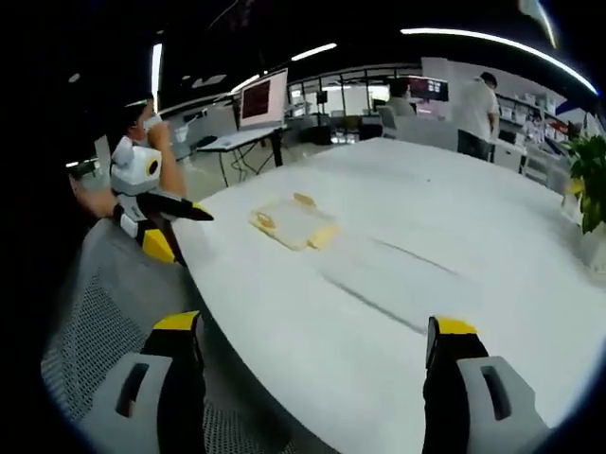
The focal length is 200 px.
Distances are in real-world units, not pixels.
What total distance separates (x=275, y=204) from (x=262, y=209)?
1.25 inches

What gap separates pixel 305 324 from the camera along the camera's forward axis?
0.671 ft

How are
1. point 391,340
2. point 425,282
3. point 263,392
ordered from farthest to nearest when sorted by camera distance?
point 425,282, point 391,340, point 263,392

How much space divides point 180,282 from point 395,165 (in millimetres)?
694

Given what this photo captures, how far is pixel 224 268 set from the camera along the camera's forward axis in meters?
0.29

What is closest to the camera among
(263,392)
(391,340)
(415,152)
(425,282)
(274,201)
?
(263,392)

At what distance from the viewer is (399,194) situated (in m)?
0.44

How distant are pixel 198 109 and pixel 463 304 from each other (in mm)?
6295

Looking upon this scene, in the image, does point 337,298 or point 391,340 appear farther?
point 337,298

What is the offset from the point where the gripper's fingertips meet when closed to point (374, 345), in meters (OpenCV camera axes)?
(0.053, 0.062, 0.045)

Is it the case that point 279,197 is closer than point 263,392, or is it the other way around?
point 263,392

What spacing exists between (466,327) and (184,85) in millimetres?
6252

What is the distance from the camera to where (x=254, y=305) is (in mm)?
234

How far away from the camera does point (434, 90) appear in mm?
2063

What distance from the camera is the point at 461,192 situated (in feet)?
1.39

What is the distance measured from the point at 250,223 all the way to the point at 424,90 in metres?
3.32

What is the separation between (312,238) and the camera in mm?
330

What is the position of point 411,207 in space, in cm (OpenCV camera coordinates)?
(21.1, -4.7, 38.3)

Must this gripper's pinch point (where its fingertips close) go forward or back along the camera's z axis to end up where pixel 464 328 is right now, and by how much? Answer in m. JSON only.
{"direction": "back", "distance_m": 0.057}

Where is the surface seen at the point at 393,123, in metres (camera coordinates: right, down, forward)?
(0.974, -1.259, 1.984)

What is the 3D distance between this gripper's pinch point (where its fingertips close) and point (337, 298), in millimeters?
108

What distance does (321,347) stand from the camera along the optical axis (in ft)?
0.59

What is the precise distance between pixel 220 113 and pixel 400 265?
592.6cm

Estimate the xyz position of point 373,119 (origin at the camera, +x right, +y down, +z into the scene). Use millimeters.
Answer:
(1447, -2548, 3967)

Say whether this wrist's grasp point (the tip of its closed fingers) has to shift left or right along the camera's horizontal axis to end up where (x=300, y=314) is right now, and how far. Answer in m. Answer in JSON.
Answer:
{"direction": "left", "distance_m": 0.023}

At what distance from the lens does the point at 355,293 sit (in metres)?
0.23

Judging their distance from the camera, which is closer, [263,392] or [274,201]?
[263,392]
